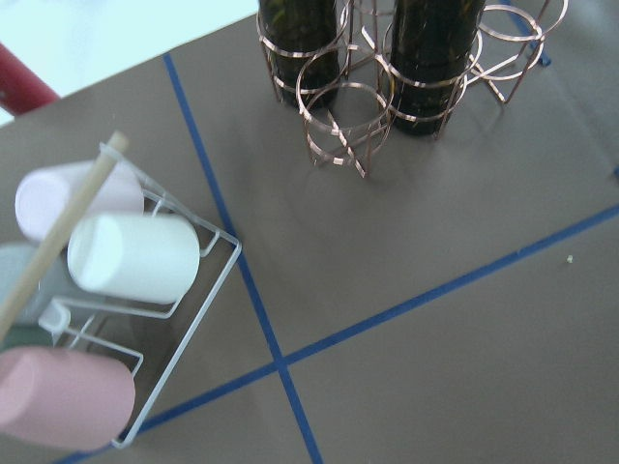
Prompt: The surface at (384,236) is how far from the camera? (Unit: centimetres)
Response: 51.6 centimetres

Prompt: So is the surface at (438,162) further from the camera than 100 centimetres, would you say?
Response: No

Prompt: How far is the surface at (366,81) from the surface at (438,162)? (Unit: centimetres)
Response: 14.3 centimetres

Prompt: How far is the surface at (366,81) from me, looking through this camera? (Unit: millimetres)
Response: 577 millimetres

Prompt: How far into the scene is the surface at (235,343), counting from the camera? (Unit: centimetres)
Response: 49.1 centimetres

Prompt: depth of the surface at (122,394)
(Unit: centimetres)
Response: 39.4 centimetres

